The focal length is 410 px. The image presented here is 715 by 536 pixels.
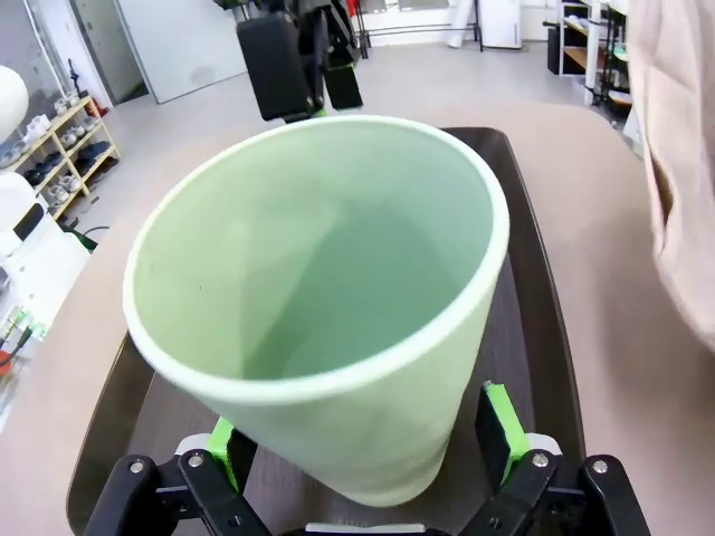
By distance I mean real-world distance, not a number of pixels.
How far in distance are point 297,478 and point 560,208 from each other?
276 mm

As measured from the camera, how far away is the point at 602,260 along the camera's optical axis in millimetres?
260

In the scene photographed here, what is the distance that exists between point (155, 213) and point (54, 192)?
10.008 ft

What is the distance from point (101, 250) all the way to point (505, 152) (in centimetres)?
43.4

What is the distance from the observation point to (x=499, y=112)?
1.397ft

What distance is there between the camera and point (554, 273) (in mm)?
258

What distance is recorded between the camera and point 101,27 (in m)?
3.352

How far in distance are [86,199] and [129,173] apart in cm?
38.0

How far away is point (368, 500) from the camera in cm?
16.0

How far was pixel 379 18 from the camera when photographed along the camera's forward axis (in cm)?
309.4

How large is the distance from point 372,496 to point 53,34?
208.55 inches

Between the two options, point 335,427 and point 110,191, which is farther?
point 110,191

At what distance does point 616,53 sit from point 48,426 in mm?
2608

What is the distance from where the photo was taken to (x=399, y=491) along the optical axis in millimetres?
147

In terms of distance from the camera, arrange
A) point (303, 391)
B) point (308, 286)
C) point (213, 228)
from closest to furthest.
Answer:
point (303, 391)
point (213, 228)
point (308, 286)

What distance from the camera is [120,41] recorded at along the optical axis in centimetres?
369.6

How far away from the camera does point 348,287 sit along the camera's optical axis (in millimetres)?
139

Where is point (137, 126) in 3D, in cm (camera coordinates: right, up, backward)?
(-210.8, 141.2, -321.9)

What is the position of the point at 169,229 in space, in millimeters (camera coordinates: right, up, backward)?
(-49, 12, -95)

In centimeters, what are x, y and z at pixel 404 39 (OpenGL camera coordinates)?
(38.3, 215.6, -323.3)

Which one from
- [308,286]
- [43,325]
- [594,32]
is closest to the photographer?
[308,286]

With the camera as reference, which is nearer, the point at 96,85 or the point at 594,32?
the point at 594,32

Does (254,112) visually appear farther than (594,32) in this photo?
Yes
